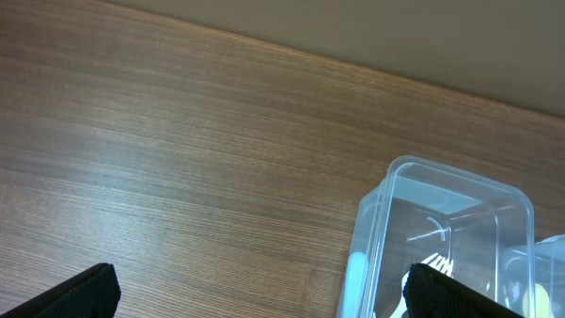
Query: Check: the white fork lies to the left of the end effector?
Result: nope
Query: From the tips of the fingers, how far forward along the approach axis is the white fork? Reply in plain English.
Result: Depth-wise, along the approach, the white fork lies in front of the fingers by 0.194 metres.
